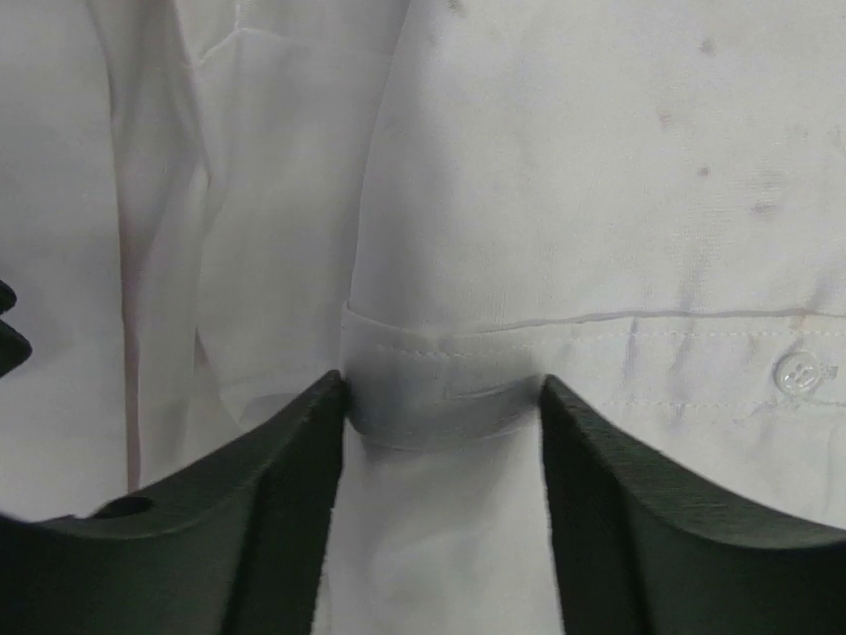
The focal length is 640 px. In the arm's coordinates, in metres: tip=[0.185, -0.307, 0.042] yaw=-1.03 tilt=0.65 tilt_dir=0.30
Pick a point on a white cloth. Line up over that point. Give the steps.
White cloth: pixel (617, 170)
Where the gripper would land: (441, 394)
Offset right in the image ≈ 0.041 m
Offset up in the image ≈ 0.051 m
Image right, in the arm's axes = (cos(yaw), sin(yaw)) = (cos(-1.03), sin(-1.03)) = (0.515, -0.857)
Image up, in the arm's axes = (-sin(yaw), cos(yaw)) = (0.857, 0.515)
Move = offset right · image right + offset up · image up = 0.041 · (0.515, -0.857) + 0.051 · (0.857, 0.515) = (0.065, -0.009) m
New position = tip + move = (0.185, -0.307) + (0.065, -0.009) = (0.250, -0.316) m
Length of the move = √(0.065² + (-0.009)²) = 0.066 m
Lined up before moving (within 0.02 m)? 0.066 ≥ 0.02, so no
